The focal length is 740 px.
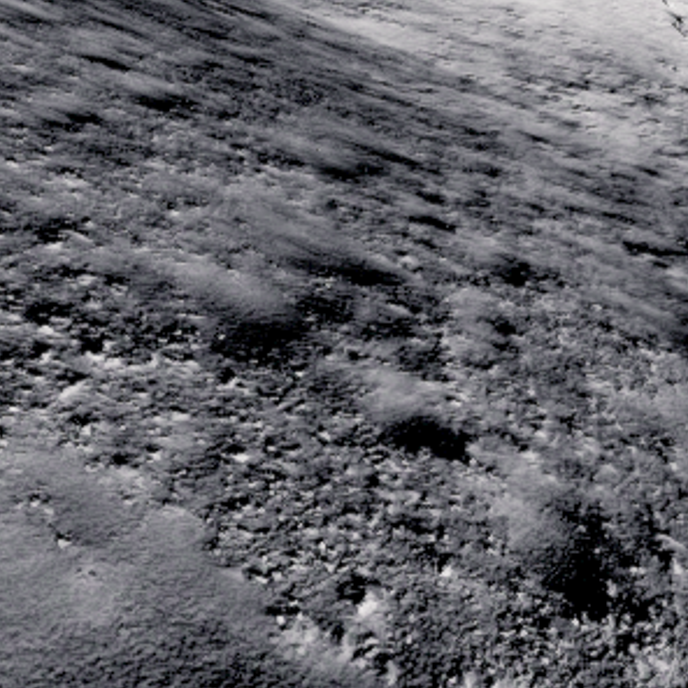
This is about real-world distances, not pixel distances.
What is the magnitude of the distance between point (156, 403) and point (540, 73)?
20.1 m

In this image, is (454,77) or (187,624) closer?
(187,624)

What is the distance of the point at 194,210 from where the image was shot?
5.72m

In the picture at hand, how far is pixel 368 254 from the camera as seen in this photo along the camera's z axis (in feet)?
21.8

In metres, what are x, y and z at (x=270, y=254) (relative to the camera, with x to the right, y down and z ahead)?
(-0.58, -0.71, 5.72)

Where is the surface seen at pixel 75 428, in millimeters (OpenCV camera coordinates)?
(-1206, 369, 3289)

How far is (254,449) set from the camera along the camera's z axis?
3.79 metres

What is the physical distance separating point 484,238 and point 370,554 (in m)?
5.66

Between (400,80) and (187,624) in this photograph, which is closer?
(187,624)

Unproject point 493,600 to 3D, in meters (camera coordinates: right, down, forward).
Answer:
(0.66, 1.15, 3.79)

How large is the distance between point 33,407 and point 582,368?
484cm

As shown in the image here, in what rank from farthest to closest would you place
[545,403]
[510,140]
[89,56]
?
1. [510,140]
2. [89,56]
3. [545,403]

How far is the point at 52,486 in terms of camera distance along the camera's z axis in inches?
117

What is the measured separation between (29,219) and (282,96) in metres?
6.32

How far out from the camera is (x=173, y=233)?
5.25m

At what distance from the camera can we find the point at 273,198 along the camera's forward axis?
6702 millimetres

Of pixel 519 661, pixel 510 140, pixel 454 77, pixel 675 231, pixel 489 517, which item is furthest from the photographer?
pixel 454 77

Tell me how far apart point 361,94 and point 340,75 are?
37.3 inches

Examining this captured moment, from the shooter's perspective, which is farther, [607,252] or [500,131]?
[500,131]

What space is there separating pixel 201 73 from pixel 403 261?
4.37 meters

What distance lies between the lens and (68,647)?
253cm

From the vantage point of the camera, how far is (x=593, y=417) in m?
6.04

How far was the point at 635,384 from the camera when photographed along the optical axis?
699cm
